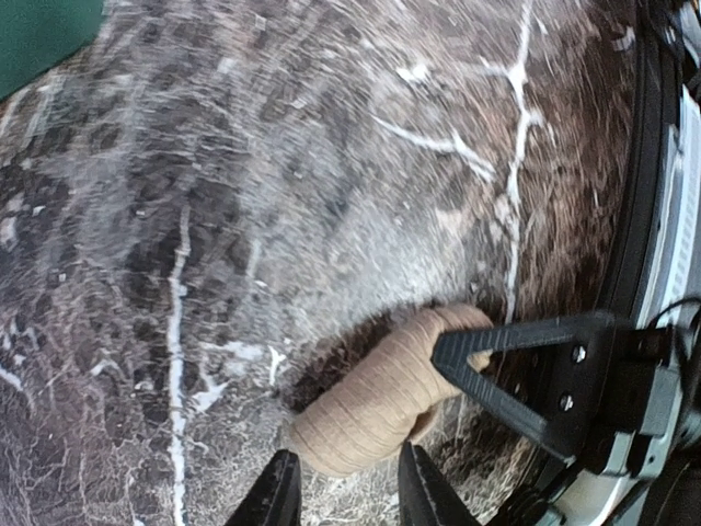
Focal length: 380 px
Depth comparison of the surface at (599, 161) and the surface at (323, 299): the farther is the surface at (599, 161).
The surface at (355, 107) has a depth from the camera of 17 centimeters.
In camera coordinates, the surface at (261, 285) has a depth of 16 centimeters.
